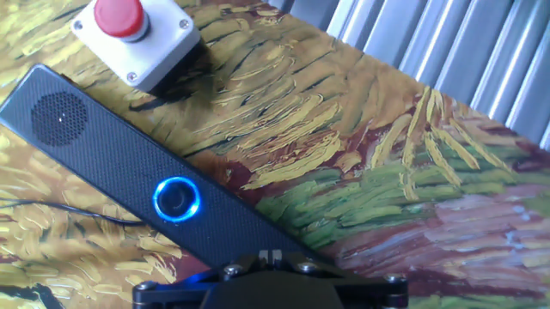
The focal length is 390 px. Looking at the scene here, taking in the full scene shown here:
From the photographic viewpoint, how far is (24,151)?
36.4cm

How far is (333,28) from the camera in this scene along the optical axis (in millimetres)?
370

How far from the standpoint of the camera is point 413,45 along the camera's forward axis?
0.37 metres

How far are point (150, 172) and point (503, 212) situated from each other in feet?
1.07

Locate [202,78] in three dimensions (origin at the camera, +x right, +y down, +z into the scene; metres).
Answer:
(-0.071, -0.069, 0.367)

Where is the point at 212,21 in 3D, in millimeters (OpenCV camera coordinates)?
(-61, -122, 366)

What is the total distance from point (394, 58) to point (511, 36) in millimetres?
116

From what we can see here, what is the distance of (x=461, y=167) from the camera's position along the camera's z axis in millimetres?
371

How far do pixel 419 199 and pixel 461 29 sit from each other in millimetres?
167

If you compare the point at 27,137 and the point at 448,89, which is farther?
the point at 448,89

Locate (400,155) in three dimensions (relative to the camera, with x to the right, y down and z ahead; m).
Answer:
(0.117, 0.005, 0.370)

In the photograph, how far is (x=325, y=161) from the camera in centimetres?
36.9

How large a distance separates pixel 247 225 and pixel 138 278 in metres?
0.13

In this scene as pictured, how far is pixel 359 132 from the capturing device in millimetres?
369

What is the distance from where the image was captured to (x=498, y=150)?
372mm

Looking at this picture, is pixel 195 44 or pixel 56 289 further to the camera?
pixel 56 289

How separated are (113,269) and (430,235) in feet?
0.98

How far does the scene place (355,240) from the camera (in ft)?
1.21

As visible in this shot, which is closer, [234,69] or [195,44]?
[195,44]

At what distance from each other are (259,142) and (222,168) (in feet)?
0.14

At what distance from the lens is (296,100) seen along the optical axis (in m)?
0.37
